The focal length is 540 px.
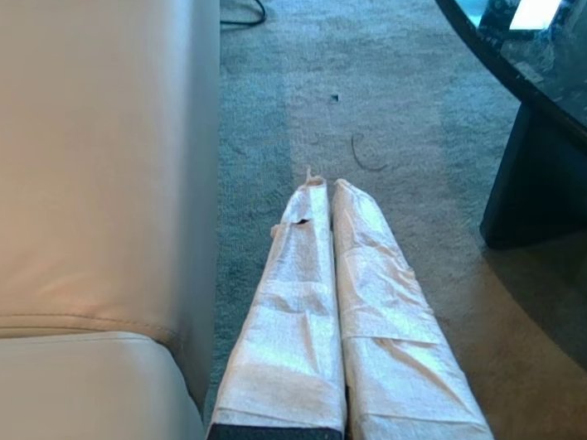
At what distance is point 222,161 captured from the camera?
3.110ft

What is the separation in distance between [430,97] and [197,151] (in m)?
0.699

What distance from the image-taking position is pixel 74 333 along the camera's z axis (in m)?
0.322

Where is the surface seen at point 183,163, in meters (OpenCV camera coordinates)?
(-0.085, -0.043, 0.410)

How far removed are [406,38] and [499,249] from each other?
526 millimetres

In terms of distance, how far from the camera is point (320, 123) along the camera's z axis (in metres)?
1.000

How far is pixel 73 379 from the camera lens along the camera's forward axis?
11.75 inches

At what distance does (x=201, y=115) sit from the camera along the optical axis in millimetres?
496

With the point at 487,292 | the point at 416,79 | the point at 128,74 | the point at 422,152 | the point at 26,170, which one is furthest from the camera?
the point at 416,79

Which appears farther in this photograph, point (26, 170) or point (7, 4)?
point (7, 4)

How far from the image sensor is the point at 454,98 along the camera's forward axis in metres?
1.040

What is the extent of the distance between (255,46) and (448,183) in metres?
0.498

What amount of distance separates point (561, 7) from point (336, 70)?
2.047 ft

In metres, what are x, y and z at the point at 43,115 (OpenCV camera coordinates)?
(-0.189, -0.079, 0.399)

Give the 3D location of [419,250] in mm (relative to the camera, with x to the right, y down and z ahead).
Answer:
(197, 49, 849)

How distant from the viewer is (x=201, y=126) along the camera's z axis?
490 millimetres

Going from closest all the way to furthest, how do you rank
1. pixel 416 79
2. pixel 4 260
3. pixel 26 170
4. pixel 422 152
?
1. pixel 4 260
2. pixel 26 170
3. pixel 422 152
4. pixel 416 79

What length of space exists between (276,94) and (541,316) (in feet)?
1.995

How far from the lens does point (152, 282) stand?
34.7cm

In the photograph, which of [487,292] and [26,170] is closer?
[26,170]

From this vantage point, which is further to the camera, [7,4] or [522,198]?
[522,198]

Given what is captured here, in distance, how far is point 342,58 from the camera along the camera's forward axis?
1104mm

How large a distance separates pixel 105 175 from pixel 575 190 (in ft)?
2.055
